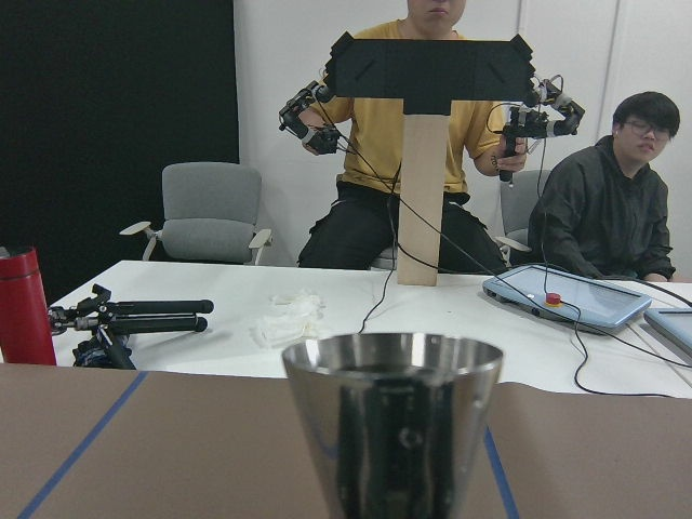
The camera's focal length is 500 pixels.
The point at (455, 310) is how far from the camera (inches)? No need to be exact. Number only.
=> 42
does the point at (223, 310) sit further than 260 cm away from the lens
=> no
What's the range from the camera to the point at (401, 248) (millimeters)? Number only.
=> 1184
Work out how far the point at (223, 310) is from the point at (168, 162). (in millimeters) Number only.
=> 1450
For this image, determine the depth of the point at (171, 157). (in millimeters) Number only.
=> 2259
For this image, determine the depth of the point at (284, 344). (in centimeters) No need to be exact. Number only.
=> 90
